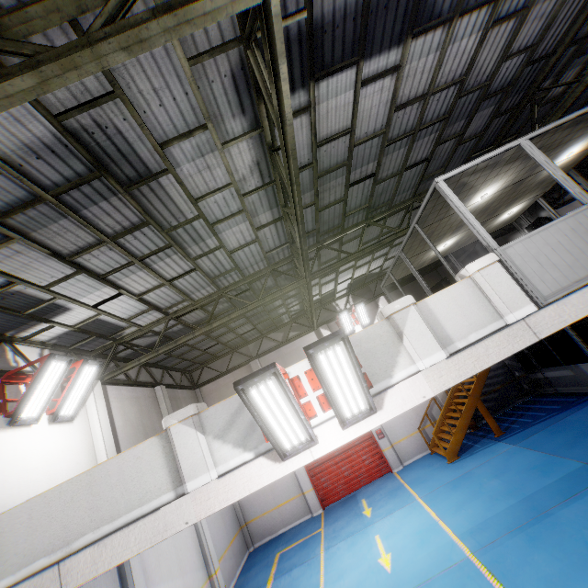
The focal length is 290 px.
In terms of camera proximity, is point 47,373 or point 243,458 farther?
point 47,373

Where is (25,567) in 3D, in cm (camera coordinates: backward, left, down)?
(-441, 403, 410)

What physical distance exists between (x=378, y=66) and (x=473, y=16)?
1962 mm

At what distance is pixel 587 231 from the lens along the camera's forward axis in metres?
5.21

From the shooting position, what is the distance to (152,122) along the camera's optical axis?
4516 millimetres

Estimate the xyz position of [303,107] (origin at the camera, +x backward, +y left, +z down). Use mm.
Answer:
(-5438, -178, -3458)

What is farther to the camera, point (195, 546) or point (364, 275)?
point (364, 275)

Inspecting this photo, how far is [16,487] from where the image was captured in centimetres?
588

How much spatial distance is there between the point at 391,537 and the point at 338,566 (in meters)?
1.86

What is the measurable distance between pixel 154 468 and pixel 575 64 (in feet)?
45.7

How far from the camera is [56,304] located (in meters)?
7.09

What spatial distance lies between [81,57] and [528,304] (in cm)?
658

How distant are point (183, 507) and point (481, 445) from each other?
1277 centimetres

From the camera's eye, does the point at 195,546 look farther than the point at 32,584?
Yes

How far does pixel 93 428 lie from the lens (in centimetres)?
831

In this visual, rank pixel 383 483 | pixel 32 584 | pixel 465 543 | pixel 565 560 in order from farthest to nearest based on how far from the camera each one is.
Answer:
pixel 383 483 → pixel 465 543 → pixel 565 560 → pixel 32 584

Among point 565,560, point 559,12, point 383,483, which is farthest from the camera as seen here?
point 383,483

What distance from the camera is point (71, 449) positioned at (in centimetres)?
744

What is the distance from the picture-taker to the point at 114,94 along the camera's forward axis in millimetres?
3922

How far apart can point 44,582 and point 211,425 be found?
308 cm

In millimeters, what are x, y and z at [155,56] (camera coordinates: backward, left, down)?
(-3834, 1803, -3097)

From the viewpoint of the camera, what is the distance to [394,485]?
1277 centimetres

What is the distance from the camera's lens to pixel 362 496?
13.4 meters
